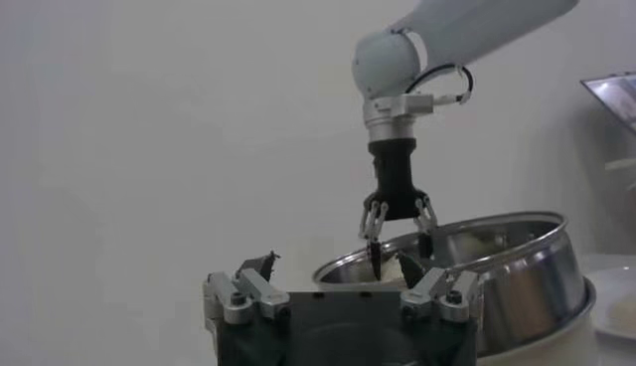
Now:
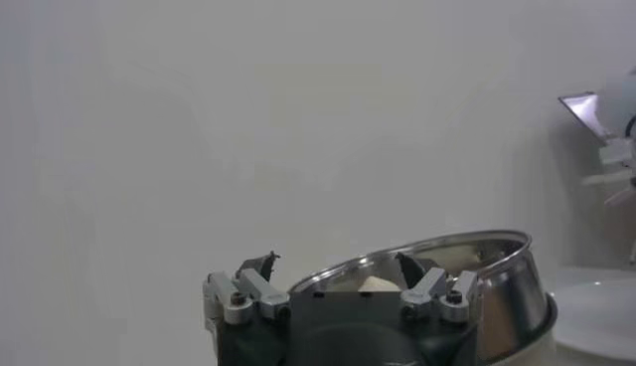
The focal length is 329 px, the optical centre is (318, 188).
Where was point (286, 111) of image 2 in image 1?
[302, 98]
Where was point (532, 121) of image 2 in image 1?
[552, 105]
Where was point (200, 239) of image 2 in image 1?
[218, 226]
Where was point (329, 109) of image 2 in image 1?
[345, 95]
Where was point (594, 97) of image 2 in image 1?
[619, 80]
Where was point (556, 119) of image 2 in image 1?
[577, 107]
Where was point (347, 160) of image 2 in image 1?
[363, 146]
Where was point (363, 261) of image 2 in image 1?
[387, 245]
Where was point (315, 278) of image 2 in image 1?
[339, 262]
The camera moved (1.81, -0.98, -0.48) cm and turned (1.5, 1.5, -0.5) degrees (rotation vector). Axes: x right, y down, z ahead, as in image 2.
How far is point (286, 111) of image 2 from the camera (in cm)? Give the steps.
In image 1: (302, 98)
Lens distortion: small
Without the rotation = (302, 98) rotated by (-1.5, -1.5, 0.5) degrees = (294, 107)
Parallax in x = 294 - 286 = 8 px, too small to triangulate
Depth by eye ≈ 74.2 cm
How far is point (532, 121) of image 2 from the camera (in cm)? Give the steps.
In image 1: (552, 105)
Lens distortion: small
Without the rotation = (552, 105) rotated by (-1.5, -1.5, 0.5) degrees = (539, 117)
Parallax in x = 539 - 532 = 7 px, too small to triangulate
Depth by eye ≈ 98.0 cm
